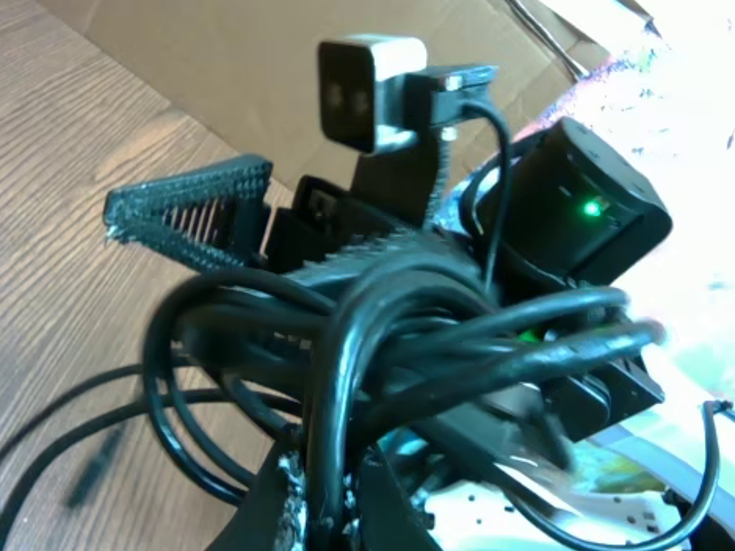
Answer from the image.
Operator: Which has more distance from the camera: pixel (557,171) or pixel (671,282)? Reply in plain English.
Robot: Pixel (671,282), it's more distant.
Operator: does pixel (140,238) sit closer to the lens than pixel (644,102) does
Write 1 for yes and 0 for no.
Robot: 1
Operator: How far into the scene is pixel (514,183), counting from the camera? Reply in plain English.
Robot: Around 243 mm.
